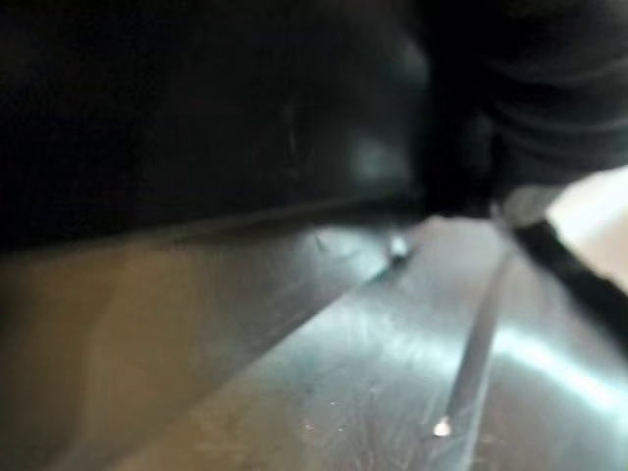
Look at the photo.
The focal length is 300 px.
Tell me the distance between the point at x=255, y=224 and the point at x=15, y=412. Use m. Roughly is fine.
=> Looks like 0.11 m.
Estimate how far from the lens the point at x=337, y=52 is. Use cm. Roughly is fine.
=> Estimated at 7 cm.
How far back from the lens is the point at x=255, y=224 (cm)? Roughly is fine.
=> Estimated at 6 cm.
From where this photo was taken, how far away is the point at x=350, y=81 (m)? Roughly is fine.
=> The camera is 0.08 m from the point at x=350, y=81.
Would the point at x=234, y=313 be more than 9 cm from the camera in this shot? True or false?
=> false
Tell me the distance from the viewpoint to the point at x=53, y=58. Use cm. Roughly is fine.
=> Close to 7 cm.
